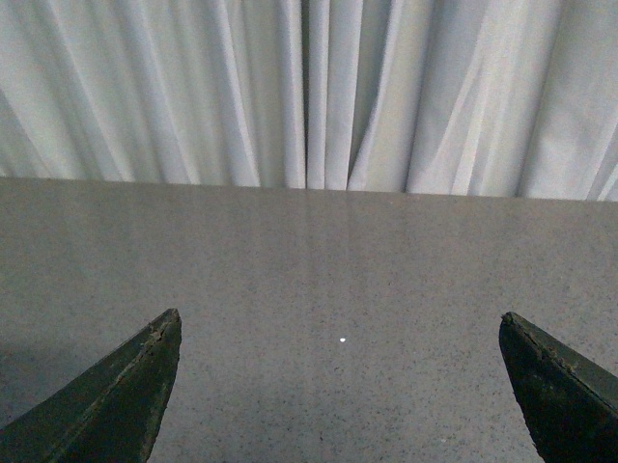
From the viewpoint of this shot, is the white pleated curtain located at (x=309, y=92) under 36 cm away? No
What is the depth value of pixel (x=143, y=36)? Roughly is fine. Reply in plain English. The camera is separated from pixel (x=143, y=36) by 59 cm.
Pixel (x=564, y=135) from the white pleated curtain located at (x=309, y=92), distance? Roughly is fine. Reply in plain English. As the crow flies, pixel (x=564, y=135) to the white pleated curtain located at (x=309, y=92) is 39 cm.
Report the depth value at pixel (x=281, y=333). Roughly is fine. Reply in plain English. The camera sees pixel (x=281, y=333) at a depth of 40 cm.
